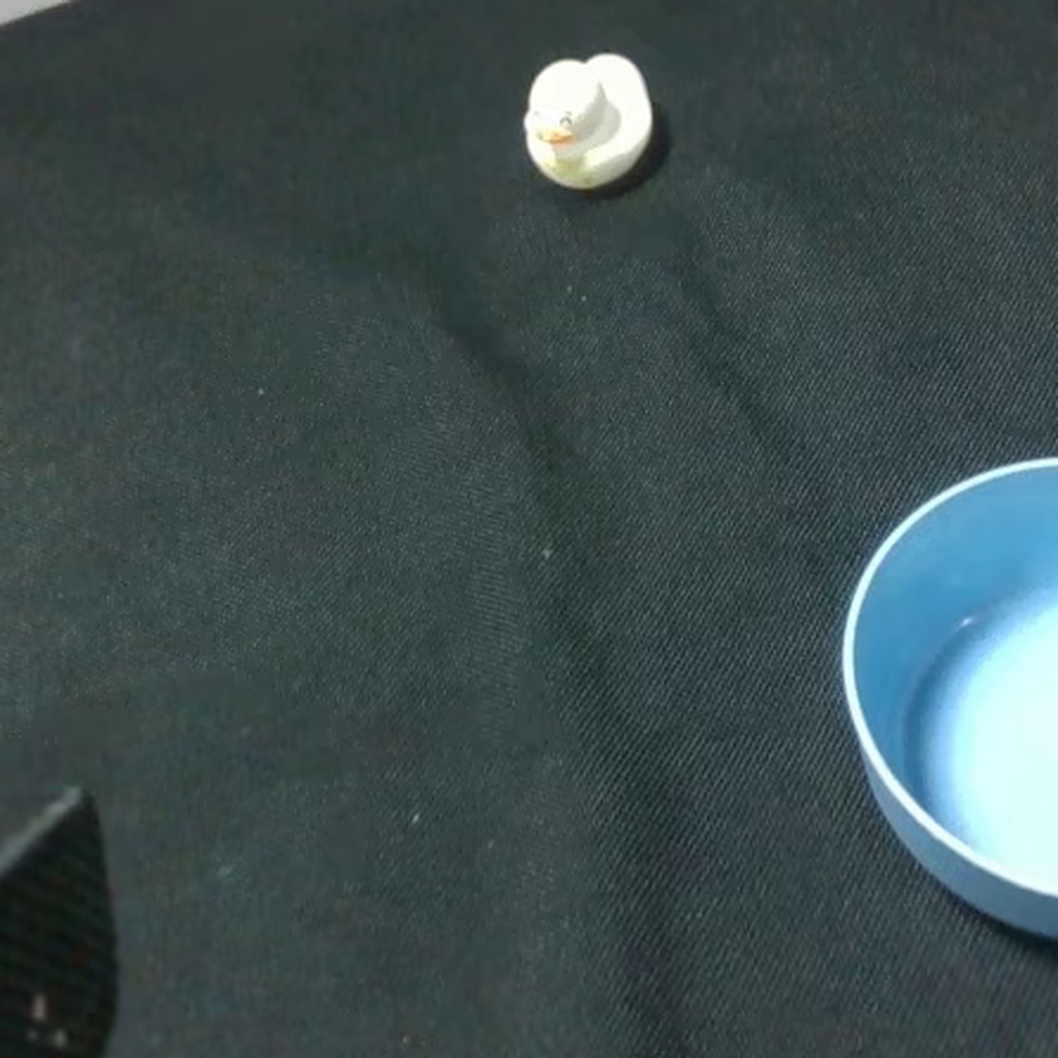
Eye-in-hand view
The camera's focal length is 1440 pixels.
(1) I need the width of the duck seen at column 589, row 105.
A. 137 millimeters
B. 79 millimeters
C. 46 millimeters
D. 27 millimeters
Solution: C.
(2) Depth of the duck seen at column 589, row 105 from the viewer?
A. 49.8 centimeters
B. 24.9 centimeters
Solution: A.
